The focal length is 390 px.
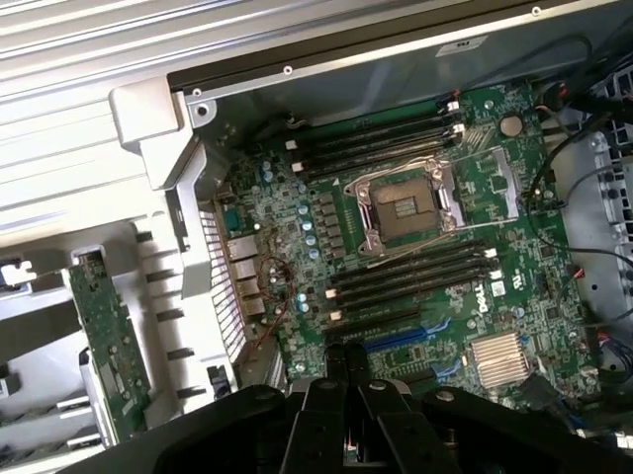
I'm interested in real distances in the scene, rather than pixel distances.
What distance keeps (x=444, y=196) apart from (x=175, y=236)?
239mm

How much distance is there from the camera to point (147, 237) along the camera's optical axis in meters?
0.376

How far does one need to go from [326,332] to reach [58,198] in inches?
11.35

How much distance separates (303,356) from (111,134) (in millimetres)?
281

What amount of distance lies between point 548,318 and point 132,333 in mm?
389

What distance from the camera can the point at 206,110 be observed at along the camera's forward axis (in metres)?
0.210

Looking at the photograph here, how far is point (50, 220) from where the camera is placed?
0.374 m

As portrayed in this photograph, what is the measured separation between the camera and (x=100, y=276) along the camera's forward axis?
328 mm

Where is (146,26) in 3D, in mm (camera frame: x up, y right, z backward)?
(207, -162, -369)

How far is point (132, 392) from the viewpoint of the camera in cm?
33.4

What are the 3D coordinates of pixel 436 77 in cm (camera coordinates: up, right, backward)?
(12.7, 9.3, -29.9)

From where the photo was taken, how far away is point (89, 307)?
30.5 centimetres

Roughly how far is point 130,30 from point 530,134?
1.284 ft

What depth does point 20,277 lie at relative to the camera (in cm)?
25.1

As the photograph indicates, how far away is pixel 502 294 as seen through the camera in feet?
1.190

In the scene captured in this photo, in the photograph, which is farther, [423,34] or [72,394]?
[72,394]

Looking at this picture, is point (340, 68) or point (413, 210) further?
point (413, 210)

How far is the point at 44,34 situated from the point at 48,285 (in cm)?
24.3

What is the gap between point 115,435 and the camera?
0.301 metres

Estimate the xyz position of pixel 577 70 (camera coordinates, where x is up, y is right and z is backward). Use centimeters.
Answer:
(14.2, 21.7, -31.9)

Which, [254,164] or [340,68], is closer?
[340,68]
